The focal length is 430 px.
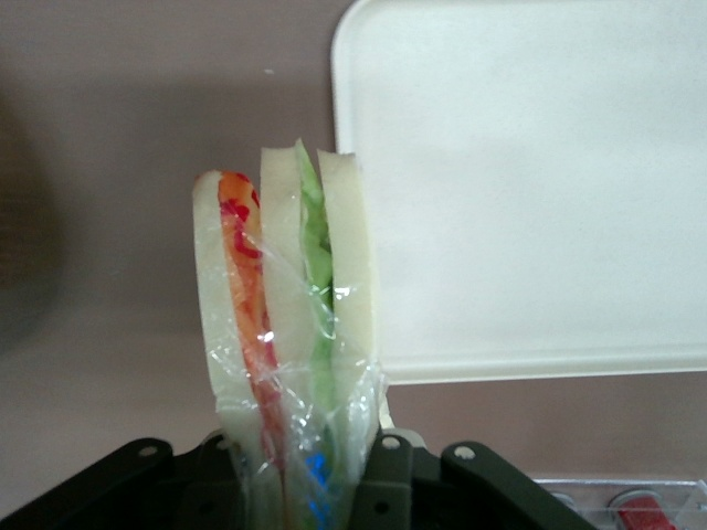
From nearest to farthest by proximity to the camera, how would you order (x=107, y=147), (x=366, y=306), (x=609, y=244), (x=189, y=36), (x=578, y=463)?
(x=366, y=306) < (x=189, y=36) < (x=107, y=147) < (x=609, y=244) < (x=578, y=463)

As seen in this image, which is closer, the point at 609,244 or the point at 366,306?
the point at 366,306

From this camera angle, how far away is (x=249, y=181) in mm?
127

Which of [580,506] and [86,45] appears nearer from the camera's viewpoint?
[86,45]

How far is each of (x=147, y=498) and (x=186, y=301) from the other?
0.753ft

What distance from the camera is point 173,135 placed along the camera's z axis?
26.0 cm

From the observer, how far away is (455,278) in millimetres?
306

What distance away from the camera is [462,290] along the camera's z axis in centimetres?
31.0

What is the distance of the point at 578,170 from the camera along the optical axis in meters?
0.272

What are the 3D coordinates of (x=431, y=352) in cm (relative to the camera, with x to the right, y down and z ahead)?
(5.8, 6.4, 33.5)

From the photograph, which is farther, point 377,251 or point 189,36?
point 377,251

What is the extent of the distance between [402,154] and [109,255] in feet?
0.693

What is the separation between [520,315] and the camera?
32.2 centimetres

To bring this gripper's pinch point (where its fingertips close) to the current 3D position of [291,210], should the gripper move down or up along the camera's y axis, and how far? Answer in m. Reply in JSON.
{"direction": "up", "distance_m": 0.069}

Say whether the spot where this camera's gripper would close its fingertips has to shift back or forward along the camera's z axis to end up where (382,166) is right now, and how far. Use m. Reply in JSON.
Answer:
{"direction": "forward", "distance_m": 0.102}

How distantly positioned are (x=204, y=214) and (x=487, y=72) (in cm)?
19.7

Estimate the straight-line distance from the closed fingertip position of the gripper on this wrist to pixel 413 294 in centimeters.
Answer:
16.0

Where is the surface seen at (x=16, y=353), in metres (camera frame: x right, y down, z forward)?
(-0.267, 0.065, 0.335)

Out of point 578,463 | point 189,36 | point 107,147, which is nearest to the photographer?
point 189,36

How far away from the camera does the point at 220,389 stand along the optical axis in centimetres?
10.2

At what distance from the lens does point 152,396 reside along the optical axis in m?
0.359

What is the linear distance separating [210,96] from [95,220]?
0.384 feet

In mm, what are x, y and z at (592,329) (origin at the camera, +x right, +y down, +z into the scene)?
(184, 46, 332)

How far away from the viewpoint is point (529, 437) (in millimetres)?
389

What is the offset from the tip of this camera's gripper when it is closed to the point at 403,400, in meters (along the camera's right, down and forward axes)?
(0.052, 0.058, 0.201)

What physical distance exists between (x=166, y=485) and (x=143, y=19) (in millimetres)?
238

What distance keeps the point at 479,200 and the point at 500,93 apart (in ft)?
0.214
